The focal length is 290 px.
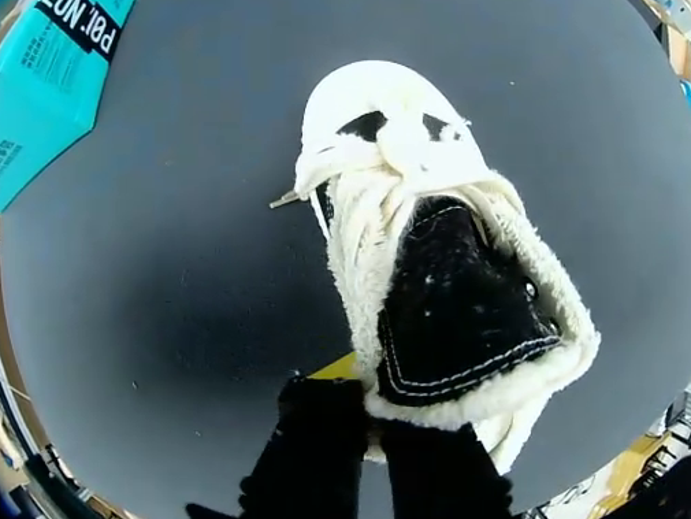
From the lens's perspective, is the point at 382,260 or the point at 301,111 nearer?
the point at 382,260

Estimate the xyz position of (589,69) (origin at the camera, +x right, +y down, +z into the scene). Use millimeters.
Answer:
(236, -189, 161)

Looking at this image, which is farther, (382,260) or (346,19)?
(346,19)

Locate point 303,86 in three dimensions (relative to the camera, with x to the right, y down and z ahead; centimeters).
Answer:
(-3.2, -11.9, 17.4)

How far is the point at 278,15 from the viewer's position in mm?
175

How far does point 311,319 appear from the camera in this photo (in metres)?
0.175

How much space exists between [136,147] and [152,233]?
0.260ft

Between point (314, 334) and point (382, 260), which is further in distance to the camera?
point (314, 334)

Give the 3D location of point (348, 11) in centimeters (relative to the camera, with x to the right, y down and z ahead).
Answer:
(-0.4, -20.1, 17.2)

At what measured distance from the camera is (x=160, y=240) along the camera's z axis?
0.591 feet

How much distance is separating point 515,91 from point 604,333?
0.706 feet

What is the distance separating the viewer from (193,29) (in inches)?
7.04

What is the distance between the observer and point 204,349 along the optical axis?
0.179 metres

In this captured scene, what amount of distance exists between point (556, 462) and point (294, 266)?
29.8 centimetres

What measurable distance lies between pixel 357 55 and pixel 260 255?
15.6 centimetres

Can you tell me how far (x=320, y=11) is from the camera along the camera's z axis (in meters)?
0.173

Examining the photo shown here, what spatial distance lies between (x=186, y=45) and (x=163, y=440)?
1.154 feet

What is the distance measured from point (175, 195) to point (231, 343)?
0.110 meters

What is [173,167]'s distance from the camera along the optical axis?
179 mm

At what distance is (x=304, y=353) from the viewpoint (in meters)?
0.176

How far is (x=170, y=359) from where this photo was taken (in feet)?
0.594
